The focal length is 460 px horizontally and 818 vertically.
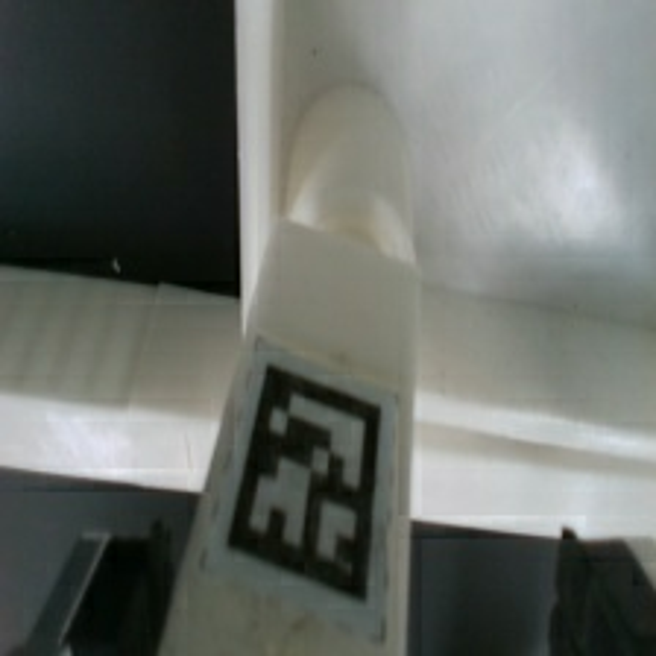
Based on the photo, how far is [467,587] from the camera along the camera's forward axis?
224 mm

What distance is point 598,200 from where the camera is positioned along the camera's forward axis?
133 millimetres

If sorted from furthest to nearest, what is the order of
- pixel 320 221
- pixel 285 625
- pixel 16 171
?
pixel 16 171
pixel 320 221
pixel 285 625

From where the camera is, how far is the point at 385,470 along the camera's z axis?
0.080 m

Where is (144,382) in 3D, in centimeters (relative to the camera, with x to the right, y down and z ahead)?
(-5.4, 1.0, 13.4)

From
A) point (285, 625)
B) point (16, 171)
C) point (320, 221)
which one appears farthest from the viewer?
point (16, 171)

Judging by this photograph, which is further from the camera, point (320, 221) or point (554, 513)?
point (554, 513)

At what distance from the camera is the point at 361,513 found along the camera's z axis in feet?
0.249

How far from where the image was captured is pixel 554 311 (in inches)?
5.98

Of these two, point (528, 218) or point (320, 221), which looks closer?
point (320, 221)

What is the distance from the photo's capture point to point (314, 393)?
84 mm

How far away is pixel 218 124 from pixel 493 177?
78mm

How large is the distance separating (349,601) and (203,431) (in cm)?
7.5

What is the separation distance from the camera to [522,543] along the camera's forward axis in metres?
0.207

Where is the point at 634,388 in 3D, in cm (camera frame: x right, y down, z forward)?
(9.1, 1.1, 14.1)

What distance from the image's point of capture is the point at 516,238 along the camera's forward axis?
140 mm

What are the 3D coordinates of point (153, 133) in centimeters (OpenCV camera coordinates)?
(-5.0, -3.0, 13.0)

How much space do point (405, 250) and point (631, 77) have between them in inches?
2.50

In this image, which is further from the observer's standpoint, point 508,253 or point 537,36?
point 508,253

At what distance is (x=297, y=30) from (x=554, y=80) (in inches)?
2.63

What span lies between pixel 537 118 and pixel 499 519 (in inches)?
2.78

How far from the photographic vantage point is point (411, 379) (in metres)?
0.089

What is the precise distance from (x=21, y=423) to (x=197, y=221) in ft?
0.193
